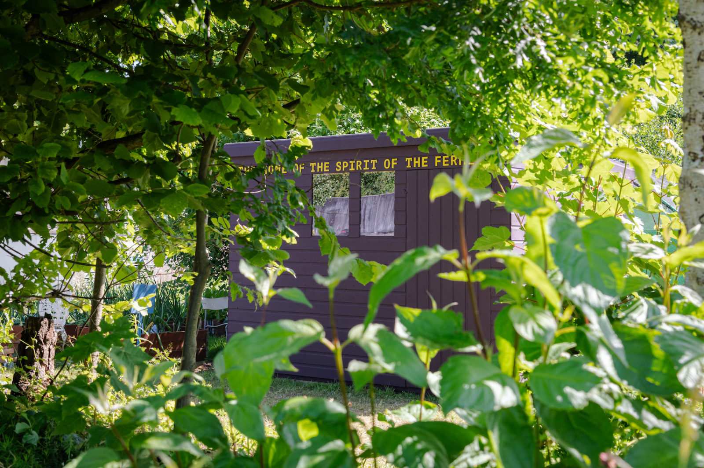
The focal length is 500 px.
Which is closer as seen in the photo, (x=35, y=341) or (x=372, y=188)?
(x=35, y=341)

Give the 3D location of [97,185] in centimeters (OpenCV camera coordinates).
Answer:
(-80, -15, 155)

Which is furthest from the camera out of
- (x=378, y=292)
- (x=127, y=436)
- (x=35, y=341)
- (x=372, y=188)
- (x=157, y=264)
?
(x=372, y=188)

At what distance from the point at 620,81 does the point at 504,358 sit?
68 centimetres

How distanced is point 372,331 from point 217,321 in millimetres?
9102

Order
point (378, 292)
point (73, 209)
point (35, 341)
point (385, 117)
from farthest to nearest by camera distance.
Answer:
point (35, 341), point (73, 209), point (385, 117), point (378, 292)

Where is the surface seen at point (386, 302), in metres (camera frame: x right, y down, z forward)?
(0.43, 0.86, 6.16)

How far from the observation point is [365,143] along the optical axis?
230 inches

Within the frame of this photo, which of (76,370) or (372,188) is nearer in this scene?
(76,370)

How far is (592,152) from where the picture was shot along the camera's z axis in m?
1.21

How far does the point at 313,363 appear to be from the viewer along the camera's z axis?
637 cm

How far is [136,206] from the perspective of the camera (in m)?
2.34

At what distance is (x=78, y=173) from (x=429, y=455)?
159cm

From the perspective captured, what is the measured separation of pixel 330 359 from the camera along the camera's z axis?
6156 millimetres

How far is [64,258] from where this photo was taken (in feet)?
7.70

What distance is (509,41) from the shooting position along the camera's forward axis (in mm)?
1021

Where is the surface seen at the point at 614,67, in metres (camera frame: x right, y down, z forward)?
(0.53, -0.34, 1.00)

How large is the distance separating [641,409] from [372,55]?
894 mm

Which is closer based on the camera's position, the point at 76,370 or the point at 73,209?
the point at 73,209

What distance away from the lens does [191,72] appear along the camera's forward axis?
5.98ft

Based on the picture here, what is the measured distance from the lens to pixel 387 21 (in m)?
1.45

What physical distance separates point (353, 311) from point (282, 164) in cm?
445

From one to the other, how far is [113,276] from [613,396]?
2689 mm
